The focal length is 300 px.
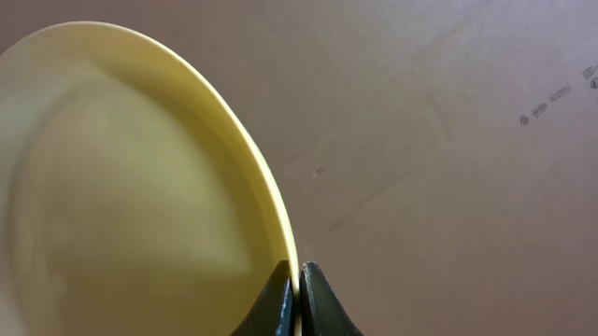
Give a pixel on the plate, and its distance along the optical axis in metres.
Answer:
[140,187], 0.125 metres

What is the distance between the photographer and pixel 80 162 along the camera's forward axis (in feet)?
0.44

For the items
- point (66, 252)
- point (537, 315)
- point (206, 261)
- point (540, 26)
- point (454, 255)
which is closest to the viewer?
point (206, 261)

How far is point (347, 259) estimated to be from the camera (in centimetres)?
56.8

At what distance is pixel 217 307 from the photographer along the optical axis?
11.2 cm

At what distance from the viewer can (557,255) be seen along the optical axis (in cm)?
55.0

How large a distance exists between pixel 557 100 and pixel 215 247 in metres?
0.54

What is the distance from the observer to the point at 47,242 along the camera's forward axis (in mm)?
142

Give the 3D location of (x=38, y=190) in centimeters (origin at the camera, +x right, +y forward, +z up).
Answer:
(-12.3, 14.3, -1.1)

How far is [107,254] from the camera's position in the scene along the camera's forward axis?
5.14 inches

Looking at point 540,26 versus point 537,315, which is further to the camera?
point 537,315

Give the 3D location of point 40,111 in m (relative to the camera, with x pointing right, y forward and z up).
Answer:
(-0.117, 0.138, 0.025)

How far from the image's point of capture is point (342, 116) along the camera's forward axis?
0.46 meters

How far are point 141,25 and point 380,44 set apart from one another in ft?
1.09

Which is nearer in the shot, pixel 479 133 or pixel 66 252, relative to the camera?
pixel 66 252

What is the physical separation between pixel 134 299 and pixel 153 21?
1.334ft

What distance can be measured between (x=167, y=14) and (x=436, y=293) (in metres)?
0.67

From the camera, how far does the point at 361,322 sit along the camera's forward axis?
0.63m
